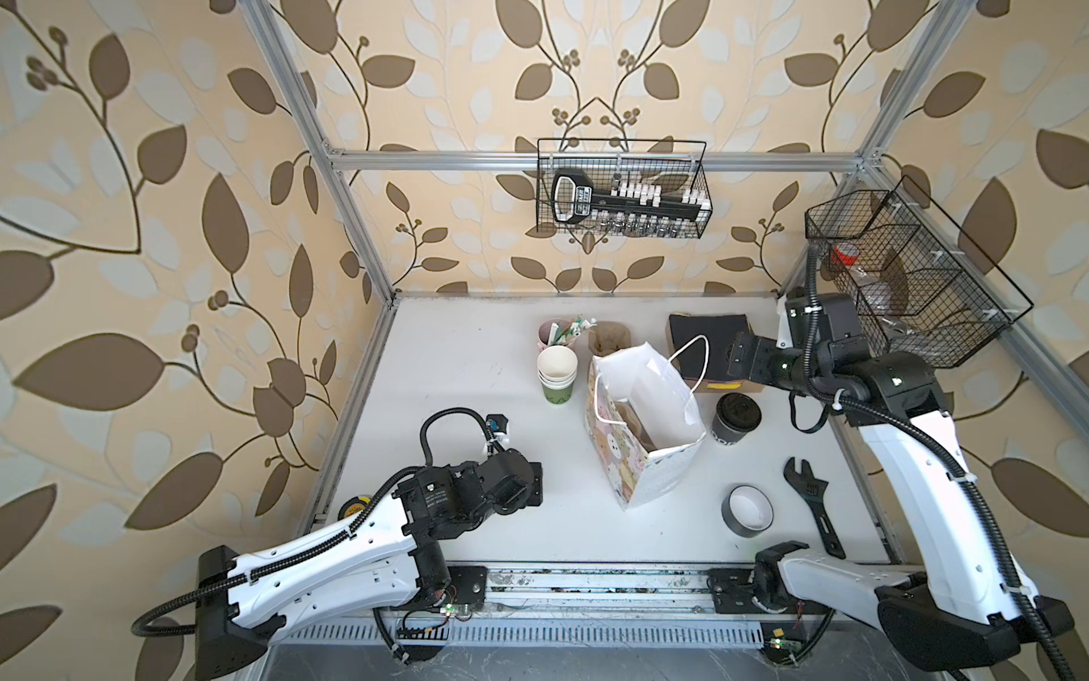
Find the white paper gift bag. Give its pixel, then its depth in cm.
(645, 429), 90.0 cm
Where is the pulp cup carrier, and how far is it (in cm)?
(629, 417), 91.8 cm
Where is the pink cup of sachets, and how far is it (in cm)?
(551, 331), 90.0 cm
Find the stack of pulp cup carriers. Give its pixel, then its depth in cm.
(606, 337), 110.3 cm
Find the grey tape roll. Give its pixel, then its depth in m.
(737, 529), 0.823 m
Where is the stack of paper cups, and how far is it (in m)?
(556, 368), 0.967 m
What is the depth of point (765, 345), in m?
0.589
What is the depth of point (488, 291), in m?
1.254
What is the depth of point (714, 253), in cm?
114.3
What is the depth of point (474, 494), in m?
0.546
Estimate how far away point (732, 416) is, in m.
0.846
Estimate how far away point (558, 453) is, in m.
0.933
